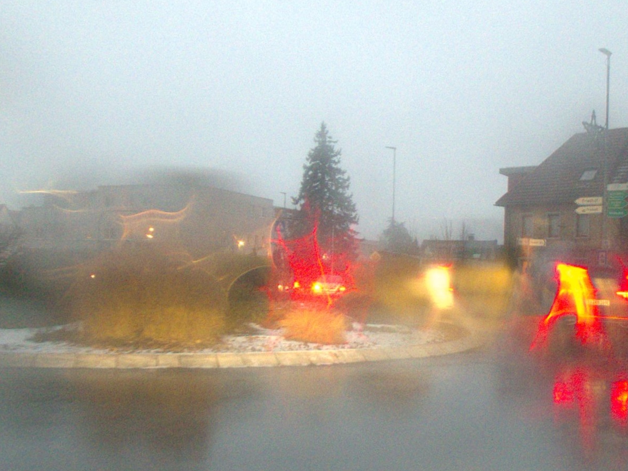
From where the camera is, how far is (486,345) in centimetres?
1569

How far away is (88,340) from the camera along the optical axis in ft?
39.7

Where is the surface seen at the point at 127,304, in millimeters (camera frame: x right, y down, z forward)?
(-2657, 939, 12289)

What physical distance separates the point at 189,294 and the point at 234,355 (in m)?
1.33

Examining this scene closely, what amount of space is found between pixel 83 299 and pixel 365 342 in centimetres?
428

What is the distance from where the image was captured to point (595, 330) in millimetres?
17139

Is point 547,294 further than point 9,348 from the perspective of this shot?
Yes

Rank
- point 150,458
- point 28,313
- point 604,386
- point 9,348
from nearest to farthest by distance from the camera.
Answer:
1. point 9,348
2. point 150,458
3. point 28,313
4. point 604,386

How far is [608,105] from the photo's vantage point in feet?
90.0

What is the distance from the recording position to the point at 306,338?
13187 millimetres

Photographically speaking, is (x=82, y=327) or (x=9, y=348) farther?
(x=82, y=327)

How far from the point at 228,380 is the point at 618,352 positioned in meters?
9.17

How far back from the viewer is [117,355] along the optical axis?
36.7ft

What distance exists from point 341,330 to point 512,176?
55.0 meters

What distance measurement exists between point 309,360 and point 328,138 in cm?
6833

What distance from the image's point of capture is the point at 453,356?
46.4ft

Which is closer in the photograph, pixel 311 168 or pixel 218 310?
pixel 218 310

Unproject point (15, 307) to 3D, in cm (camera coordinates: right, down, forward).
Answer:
(-460, 106, 1340)

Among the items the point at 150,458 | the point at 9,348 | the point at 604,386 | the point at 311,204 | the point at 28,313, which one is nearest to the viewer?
the point at 9,348

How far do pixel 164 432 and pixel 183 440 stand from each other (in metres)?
0.29

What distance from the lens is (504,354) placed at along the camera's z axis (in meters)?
14.3

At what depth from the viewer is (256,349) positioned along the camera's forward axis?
11901mm

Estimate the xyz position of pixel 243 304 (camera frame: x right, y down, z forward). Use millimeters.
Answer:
(-1096, 1027, 13368)
